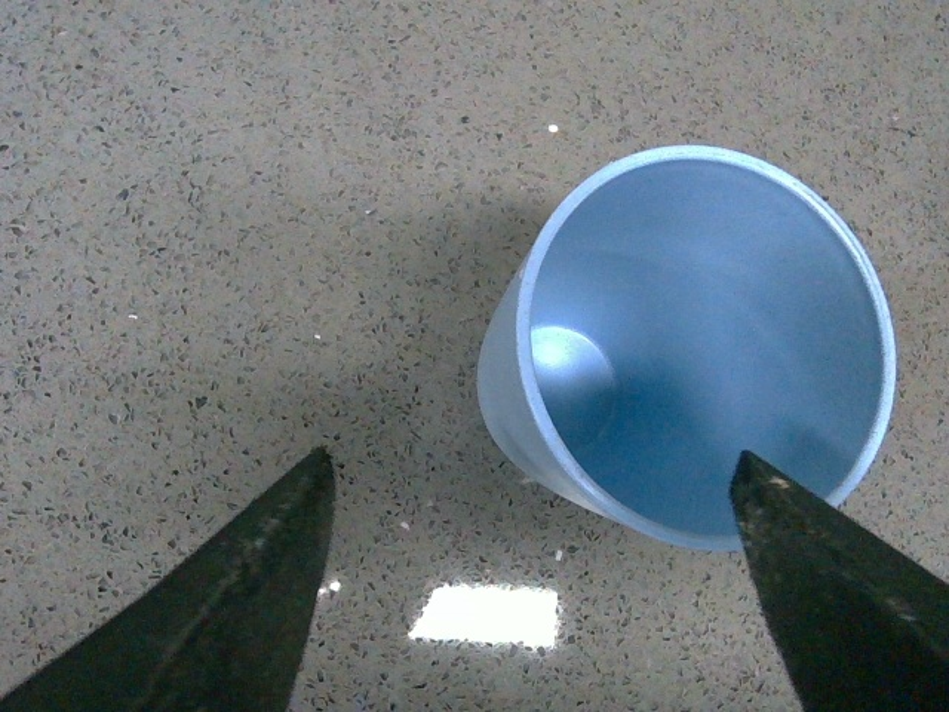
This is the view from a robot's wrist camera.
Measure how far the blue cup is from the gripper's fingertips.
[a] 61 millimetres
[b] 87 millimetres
b
